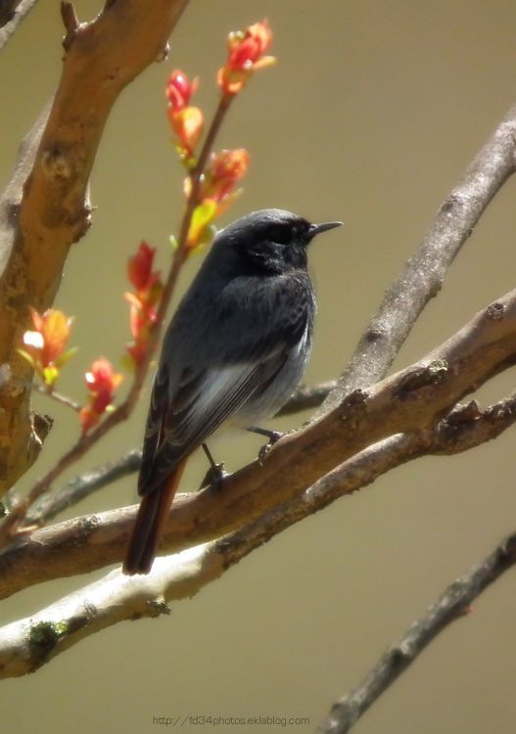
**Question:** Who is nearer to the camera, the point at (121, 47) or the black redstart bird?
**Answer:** point at (121, 47)

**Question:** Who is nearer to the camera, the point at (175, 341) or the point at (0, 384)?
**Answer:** point at (0, 384)

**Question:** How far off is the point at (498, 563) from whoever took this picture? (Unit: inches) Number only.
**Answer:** 18.4

